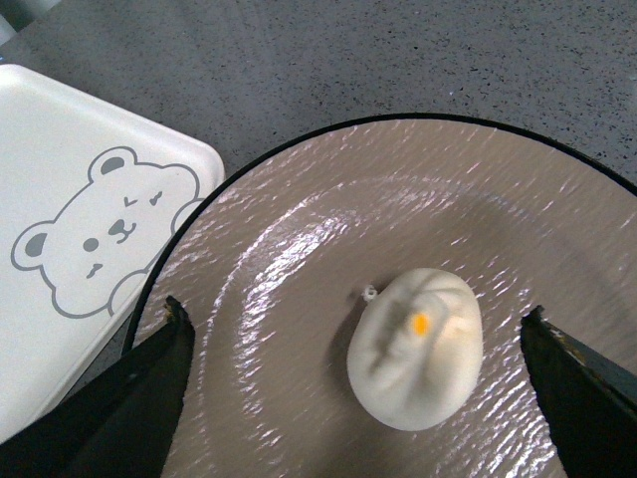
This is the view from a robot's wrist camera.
the plate @ x=363, y=201 left/right from fingers	right by 1.3 cm
camera range to the plate @ x=363, y=201	19.3 cm
